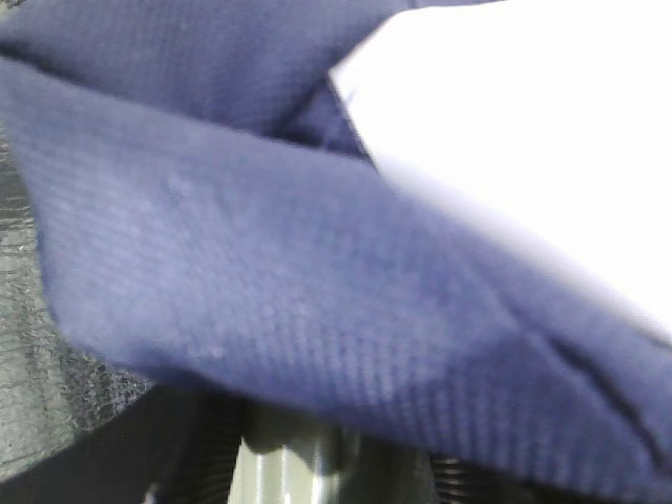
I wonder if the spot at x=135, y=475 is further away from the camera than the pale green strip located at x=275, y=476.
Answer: no
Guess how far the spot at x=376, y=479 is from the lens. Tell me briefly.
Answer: 102 millimetres from the camera.
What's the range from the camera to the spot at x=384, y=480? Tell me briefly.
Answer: About 102 millimetres from the camera.
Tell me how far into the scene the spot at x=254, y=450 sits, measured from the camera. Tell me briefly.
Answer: 106 millimetres, roughly.
